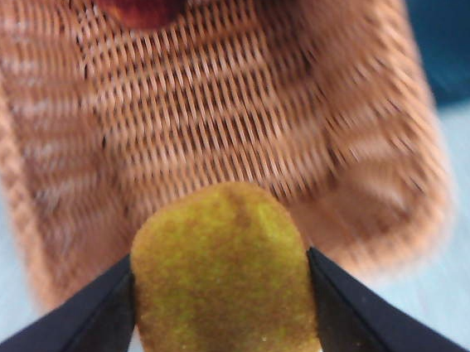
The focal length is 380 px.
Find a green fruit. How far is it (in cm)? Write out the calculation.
Pixel: (224, 298)
Edge pixels: (135, 286), (309, 272)
Apparent size = √((309 − 135)² + (286 − 272)²) = 175 px
Physical size ≈ 4.8 cm
Distance = focal length × physical size / apparent size = 380 × 4.8 / 175 = 10.4 cm
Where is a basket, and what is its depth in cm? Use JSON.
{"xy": [284, 86], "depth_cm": 22.5}
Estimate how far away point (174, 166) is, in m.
0.228
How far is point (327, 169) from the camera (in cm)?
22.0
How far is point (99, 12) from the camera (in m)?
0.229
